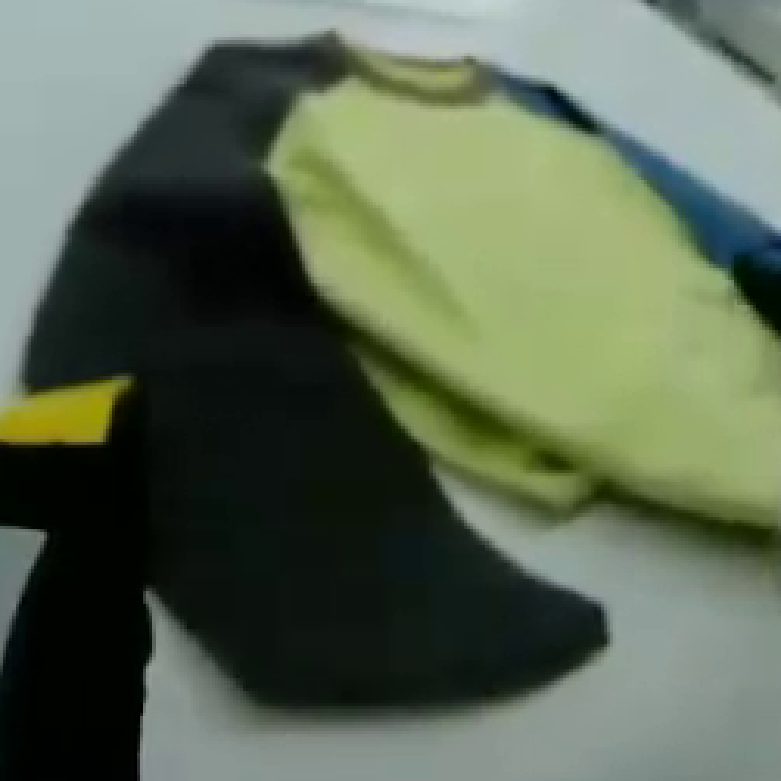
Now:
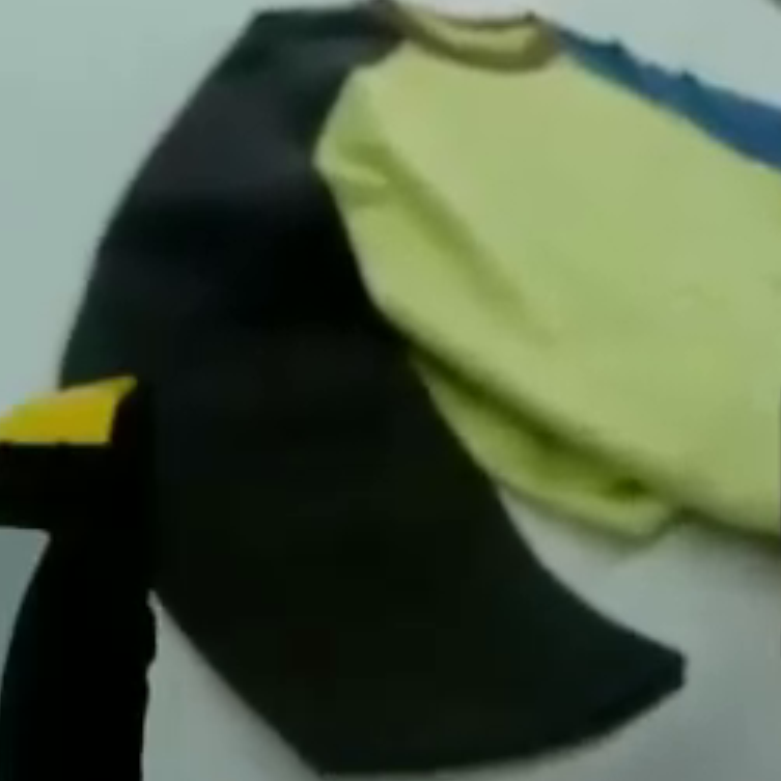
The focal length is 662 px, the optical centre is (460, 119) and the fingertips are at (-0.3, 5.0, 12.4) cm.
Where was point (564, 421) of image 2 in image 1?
[499, 406]
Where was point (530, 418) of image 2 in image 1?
[463, 400]
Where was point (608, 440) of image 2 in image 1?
[532, 417]
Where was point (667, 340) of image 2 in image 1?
[593, 341]
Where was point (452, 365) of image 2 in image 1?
[391, 353]
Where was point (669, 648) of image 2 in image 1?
[594, 604]
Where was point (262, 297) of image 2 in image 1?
[214, 287]
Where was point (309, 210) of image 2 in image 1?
[258, 214]
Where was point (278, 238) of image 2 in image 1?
[229, 239]
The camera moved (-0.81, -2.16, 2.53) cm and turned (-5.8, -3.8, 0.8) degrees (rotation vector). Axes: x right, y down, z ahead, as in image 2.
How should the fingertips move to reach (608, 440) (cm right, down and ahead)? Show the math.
In image 1: (532, 417)
Lens distortion: too large to triangulate
Estimated depth ≈ 18.9 cm
Right of the camera ≈ 4.7 cm
Down from the camera ≈ 10.2 cm
Offset = (right, down, depth) − fingertips = (4.7, 10.2, 18.9) − (-0.3, 5.0, 12.4) = (5.0, 5.2, 6.5) cm
Is that point where the fingertips would close? no
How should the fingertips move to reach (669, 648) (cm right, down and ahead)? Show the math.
In image 1: (594, 604)
Lens distortion: too large to triangulate
Estimated depth ≈ 13.8 cm
Right of the camera ≈ 6.0 cm
Down from the camera ≈ 15.3 cm
Offset = (right, down, depth) − fingertips = (6.0, 15.3, 13.8) − (-0.3, 5.0, 12.4) = (6.3, 10.3, 1.4) cm
Is that point where the fingertips would close? no
